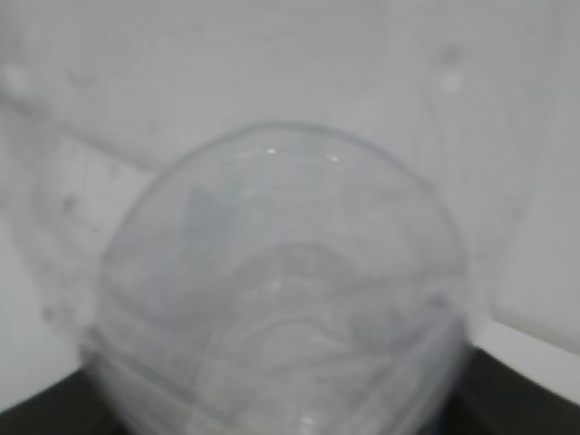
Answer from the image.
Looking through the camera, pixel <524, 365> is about 34.9 centimeters away.
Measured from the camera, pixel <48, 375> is 33.4 centimeters away.
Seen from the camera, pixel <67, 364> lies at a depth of 34.2 centimeters.
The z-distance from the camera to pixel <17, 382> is 32.9 centimeters.
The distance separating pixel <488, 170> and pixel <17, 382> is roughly 38.8 centimeters.
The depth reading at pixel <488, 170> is 34.8 centimeters.
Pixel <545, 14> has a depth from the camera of 28.3 centimeters.
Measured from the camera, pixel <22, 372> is 33.6 centimeters away.
